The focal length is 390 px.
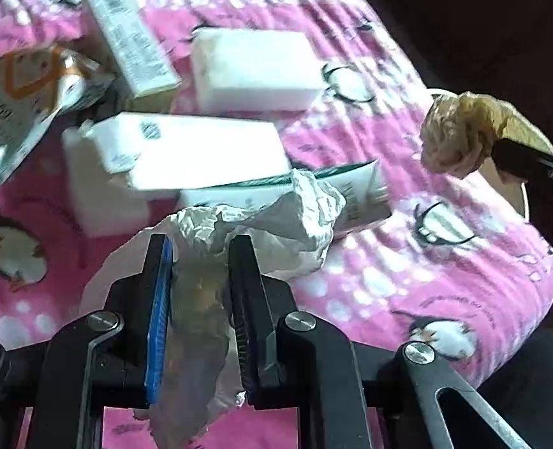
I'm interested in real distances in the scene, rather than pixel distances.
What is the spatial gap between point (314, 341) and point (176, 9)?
0.994 feet

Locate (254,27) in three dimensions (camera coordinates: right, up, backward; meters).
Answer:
(-0.014, 0.171, -0.311)

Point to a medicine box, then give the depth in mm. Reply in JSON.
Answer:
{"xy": [131, 44], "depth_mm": 197}

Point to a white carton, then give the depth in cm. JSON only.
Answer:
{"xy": [192, 153], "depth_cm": 19.8}

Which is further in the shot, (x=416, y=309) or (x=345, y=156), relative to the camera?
(x=345, y=156)

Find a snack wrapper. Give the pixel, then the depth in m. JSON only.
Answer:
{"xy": [13, 114], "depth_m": 0.182}

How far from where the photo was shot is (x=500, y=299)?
0.801ft

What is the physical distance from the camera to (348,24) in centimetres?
35.8

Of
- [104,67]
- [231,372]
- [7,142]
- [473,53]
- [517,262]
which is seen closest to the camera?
[231,372]

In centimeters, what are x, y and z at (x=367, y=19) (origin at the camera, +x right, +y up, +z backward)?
(10.8, 21.4, -37.7)

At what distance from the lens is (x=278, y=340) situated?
8.5cm

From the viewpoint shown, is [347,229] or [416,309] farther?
[416,309]

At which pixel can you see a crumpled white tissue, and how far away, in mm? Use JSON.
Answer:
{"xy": [268, 223], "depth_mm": 130}

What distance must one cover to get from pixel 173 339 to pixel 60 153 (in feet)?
0.53

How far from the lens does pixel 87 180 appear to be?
0.595 feet

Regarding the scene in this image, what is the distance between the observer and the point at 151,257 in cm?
10.5

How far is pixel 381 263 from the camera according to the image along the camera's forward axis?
10.41 inches

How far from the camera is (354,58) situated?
34.2cm

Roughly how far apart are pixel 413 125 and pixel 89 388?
335mm

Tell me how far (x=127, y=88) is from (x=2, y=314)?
0.14 meters

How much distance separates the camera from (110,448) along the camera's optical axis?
147mm
